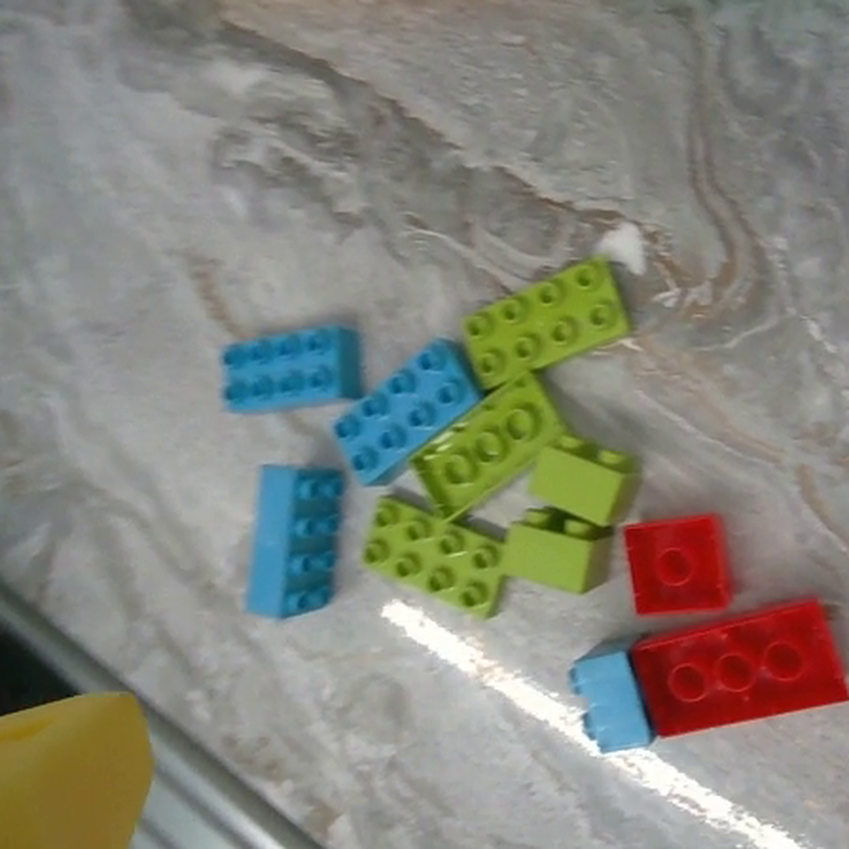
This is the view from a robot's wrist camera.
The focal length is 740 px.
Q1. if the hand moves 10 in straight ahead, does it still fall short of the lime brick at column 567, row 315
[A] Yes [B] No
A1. [B]

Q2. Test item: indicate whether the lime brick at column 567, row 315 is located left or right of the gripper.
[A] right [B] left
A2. [A]

